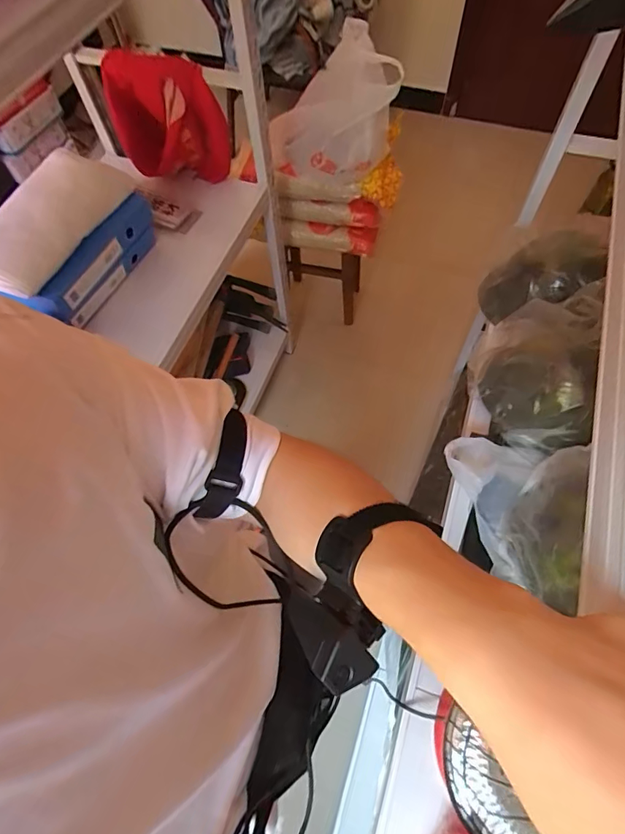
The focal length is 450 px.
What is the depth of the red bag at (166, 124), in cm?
107.0
